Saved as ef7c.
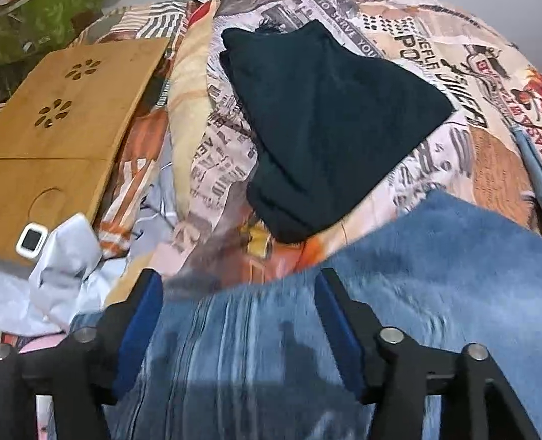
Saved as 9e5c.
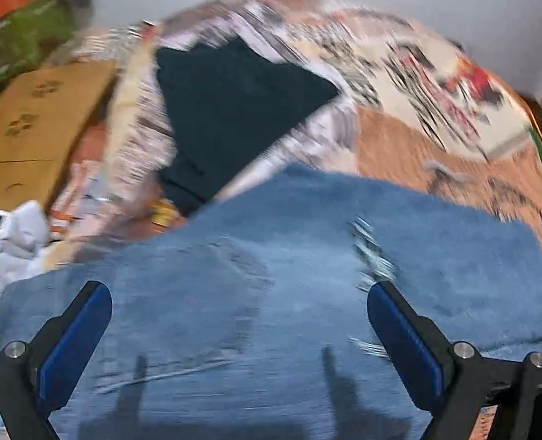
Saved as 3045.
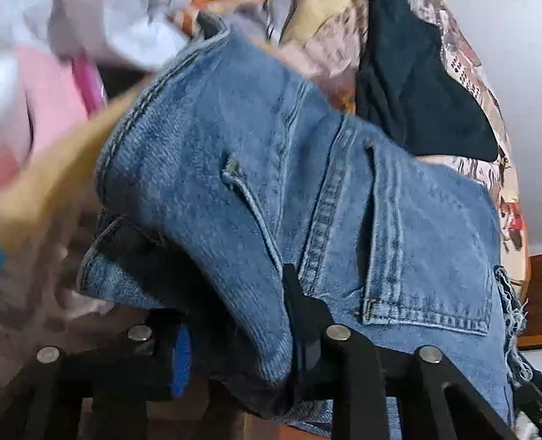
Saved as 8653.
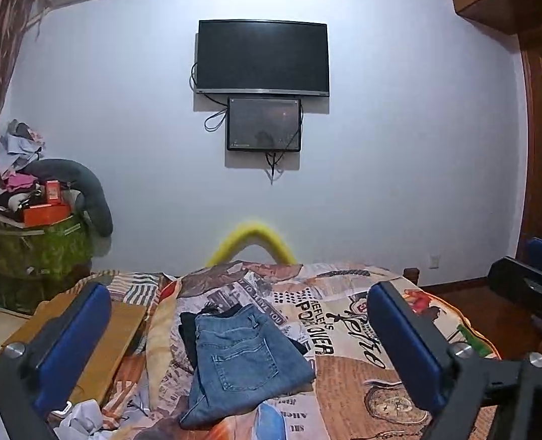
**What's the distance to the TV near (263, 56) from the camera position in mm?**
1486 millimeters

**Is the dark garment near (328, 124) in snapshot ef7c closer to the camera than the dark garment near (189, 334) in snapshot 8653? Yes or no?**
yes

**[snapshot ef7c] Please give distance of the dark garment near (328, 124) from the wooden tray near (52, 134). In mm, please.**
408 millimeters

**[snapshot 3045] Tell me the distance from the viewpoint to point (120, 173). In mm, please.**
72 millimeters

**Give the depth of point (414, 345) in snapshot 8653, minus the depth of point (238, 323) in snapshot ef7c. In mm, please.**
-98 millimeters

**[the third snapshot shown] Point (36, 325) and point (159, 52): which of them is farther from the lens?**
point (159, 52)

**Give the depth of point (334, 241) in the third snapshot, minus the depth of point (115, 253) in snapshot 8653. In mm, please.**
-1552 millimeters

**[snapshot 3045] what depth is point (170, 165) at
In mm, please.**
79 millimeters

